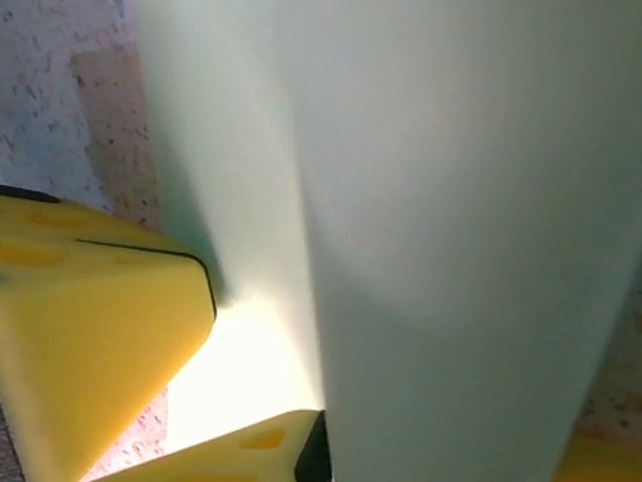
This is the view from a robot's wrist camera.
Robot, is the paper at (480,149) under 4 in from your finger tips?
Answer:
Yep
